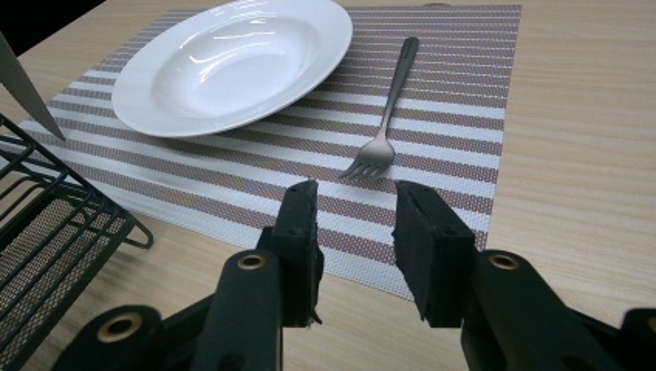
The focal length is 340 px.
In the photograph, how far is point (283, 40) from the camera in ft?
1.071

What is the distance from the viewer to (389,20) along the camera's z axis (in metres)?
0.339

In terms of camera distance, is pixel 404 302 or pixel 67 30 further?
pixel 67 30

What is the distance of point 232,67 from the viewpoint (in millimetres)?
325

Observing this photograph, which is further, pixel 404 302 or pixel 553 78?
pixel 553 78

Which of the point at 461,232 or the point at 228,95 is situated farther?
the point at 228,95

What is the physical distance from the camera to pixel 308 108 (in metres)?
0.273

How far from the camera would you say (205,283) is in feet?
0.629

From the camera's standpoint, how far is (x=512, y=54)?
268mm

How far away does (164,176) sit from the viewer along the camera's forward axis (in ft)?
0.835

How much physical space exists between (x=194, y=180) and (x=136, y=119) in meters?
0.063

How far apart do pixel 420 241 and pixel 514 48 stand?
0.262m

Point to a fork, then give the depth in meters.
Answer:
(384, 116), 0.244 meters

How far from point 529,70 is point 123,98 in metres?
0.323

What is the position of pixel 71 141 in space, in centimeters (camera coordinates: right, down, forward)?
(-23.8, -4.1, 31.1)

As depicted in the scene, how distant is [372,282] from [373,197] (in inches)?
2.13

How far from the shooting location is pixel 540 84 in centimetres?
24.1

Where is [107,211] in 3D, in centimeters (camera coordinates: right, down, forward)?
(-12.2, 1.4, 18.6)
